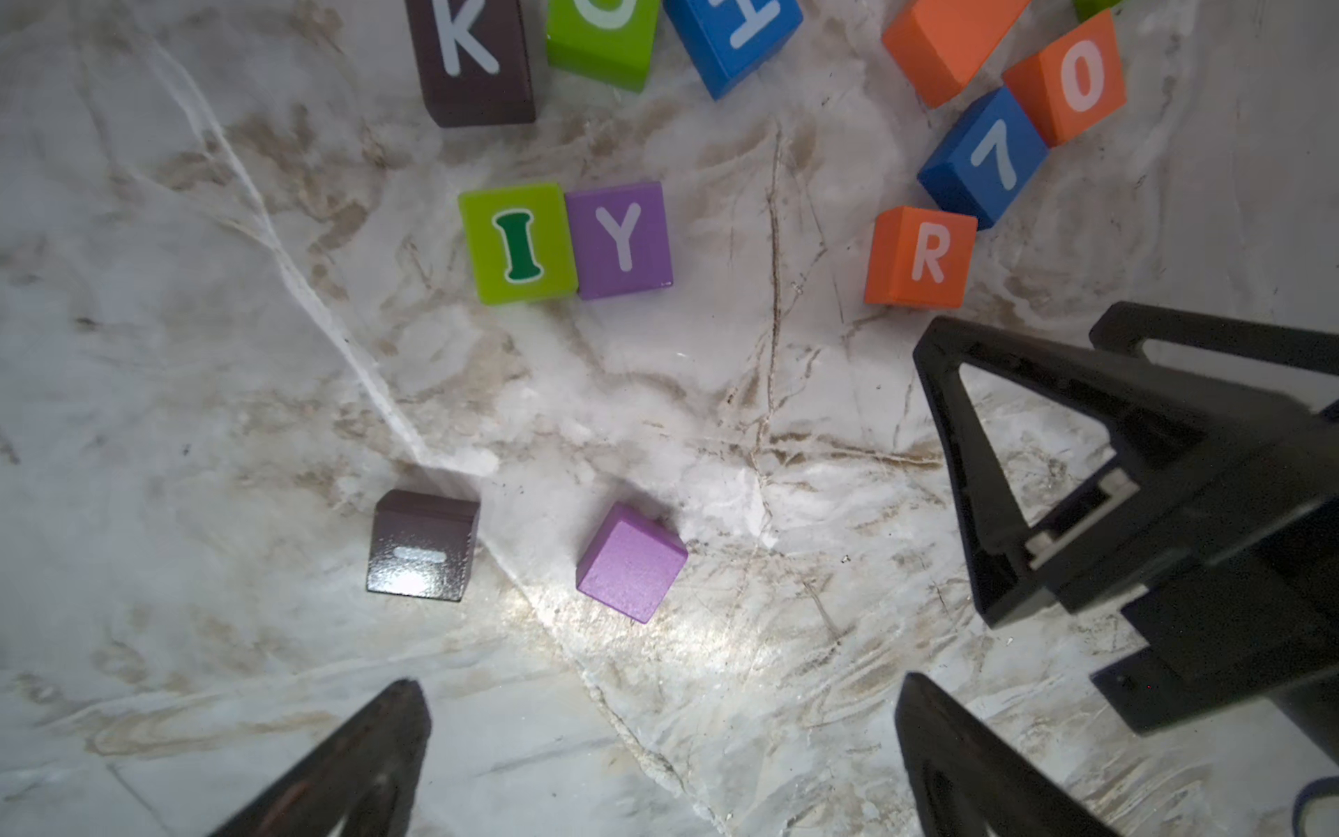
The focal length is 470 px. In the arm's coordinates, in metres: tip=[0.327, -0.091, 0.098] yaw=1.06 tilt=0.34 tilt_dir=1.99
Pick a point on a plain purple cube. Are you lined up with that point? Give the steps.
Plain purple cube: at (629, 563)
Going straight down, the gripper lands at: (619, 548)
Error right in the picture ≈ 0.003 m
Error up in the picture ≈ -0.005 m
Picture right, in the arm's axes = (cos(yaw), sin(yaw)) = (cos(1.06), sin(1.06)) = (0.489, 0.872)
Picture up, in the arm's axes = (-sin(yaw), cos(yaw)) = (-0.872, 0.489)
Move = error right × picture right + error up × picture up = 0.003 × (0.489, 0.872) + (-0.005) × (-0.872, 0.489) = (0.006, 0.000) m
Target = tip + move = (0.327, -0.091) + (0.006, 0.000) = (0.333, -0.091) m
Distance to move = √(0.006² + 0.000²) = 0.006 m
Lined up (within 0.02 m)? 0.006 < 0.02, so yes
